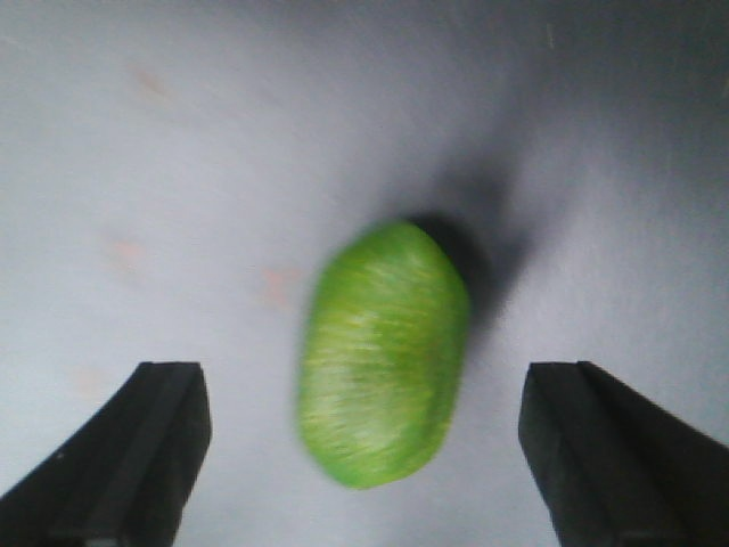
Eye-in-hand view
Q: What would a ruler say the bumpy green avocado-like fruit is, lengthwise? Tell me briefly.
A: It's 0.074 meters long.
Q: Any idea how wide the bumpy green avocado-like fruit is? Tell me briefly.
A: It measures about 0.043 meters.
